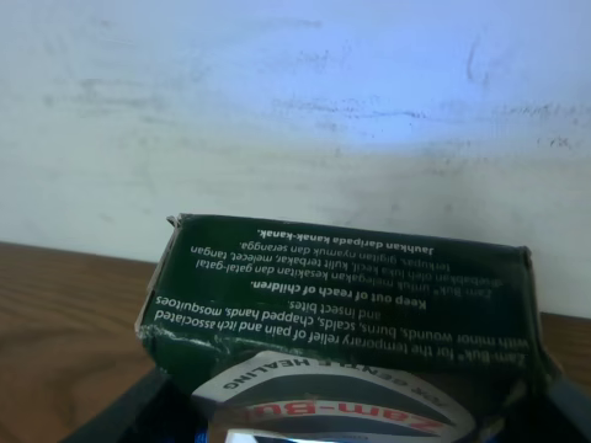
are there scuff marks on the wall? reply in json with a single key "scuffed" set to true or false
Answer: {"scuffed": true}
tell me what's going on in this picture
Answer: a dark green box with printed text is held close to the camera, and it appears upside down. behind it there's a brown wood-look surface and a pale wall with dark scuff marks. a bluish glow lights up part of the wall.
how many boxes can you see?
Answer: just one
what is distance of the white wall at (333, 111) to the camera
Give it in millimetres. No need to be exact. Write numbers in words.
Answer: two hundred one millimetres
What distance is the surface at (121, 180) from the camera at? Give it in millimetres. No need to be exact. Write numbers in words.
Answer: two hundred eighty-seven millimetres
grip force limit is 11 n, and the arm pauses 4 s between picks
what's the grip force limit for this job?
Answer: the grip force limit is 11 n.
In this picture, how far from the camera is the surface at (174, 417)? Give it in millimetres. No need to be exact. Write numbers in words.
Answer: sixty-six millimetres
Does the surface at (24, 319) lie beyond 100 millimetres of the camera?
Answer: yes
